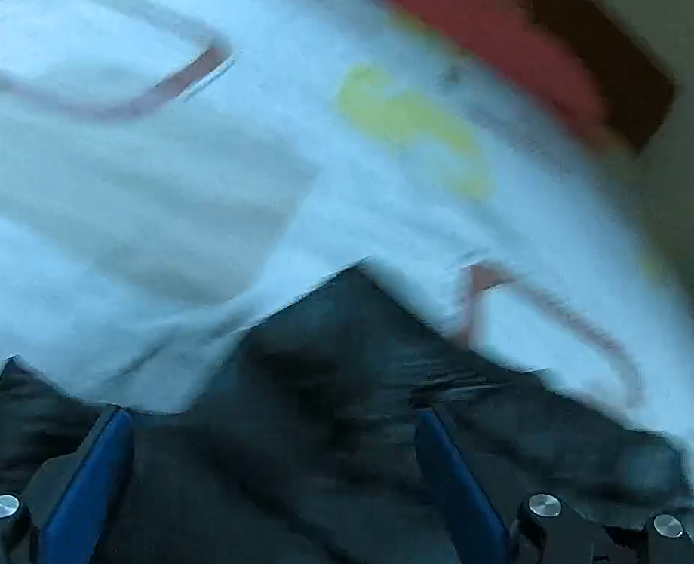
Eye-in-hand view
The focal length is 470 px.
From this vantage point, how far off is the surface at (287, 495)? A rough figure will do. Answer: About 16 cm
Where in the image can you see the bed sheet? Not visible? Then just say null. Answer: (94, 230)
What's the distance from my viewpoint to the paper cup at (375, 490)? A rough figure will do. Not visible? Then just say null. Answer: null
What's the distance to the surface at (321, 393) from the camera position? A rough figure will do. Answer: About 20 cm
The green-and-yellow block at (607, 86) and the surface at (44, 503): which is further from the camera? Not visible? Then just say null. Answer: null
